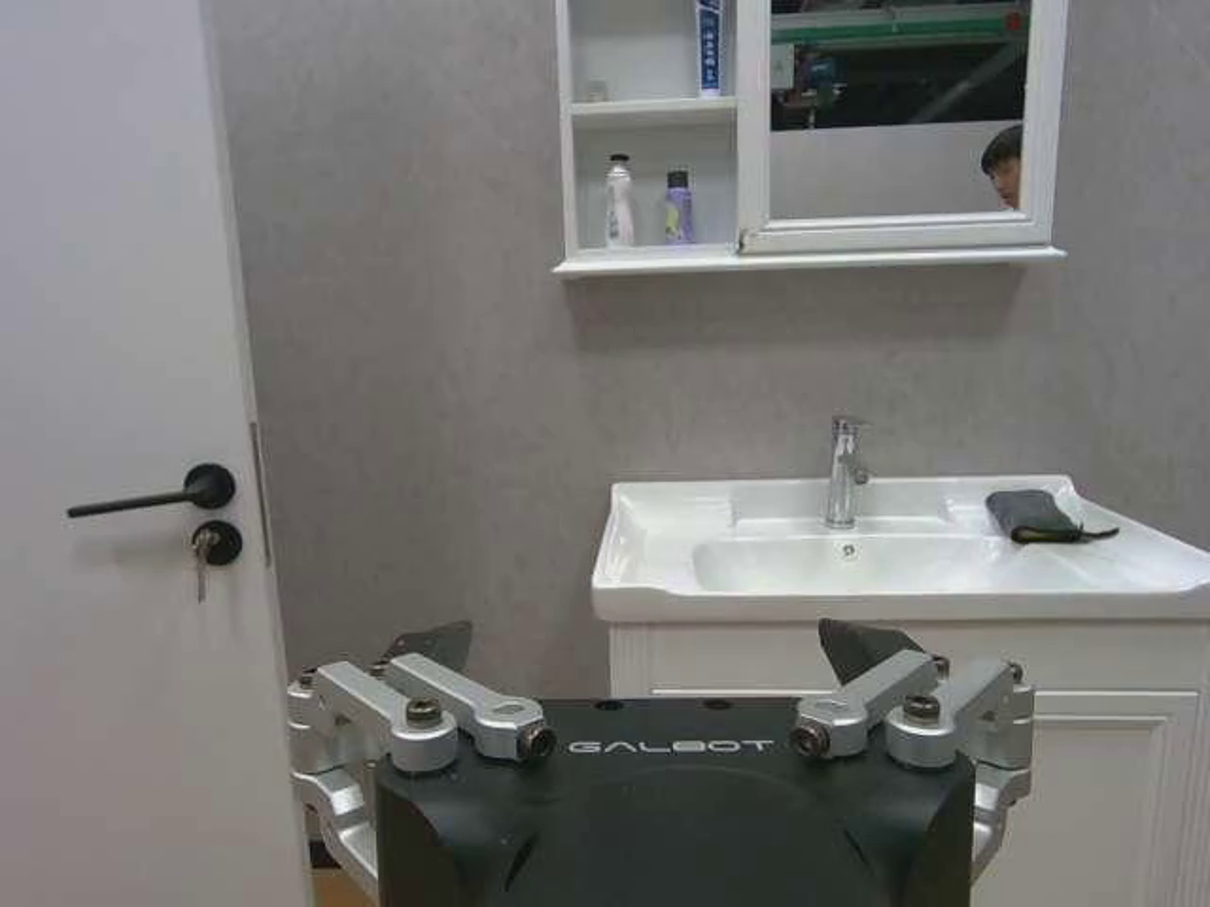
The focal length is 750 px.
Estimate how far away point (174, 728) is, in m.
0.710
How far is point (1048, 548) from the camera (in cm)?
113.5
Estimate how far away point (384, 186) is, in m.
1.304
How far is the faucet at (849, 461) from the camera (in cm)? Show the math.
Physical size ≈ 18.9 cm
Edge pixels: (844, 527), (853, 418)
Size in pixels = √((853 − 844)² + (527 − 418)²) = 109 px
Distance = focal length × physical size / size in pixels = 750 × 18.9 / 109 = 130.0 cm
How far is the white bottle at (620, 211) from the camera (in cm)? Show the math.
Physical size ≈ 14.9 cm
Edge pixels: (620, 154), (620, 246)
Size in pixels = 246 − 154 = 92 px
Distance = focal length × physical size / size in pixels = 750 × 14.9 / 92 = 121.5 cm
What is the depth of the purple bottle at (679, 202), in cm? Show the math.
Physical size ≈ 12.0 cm
Edge pixels: (679, 171), (679, 244)
Size in pixels = 244 − 171 = 73 px
Distance = focal length × physical size / size in pixels = 750 × 12.0 / 73 = 123.3 cm
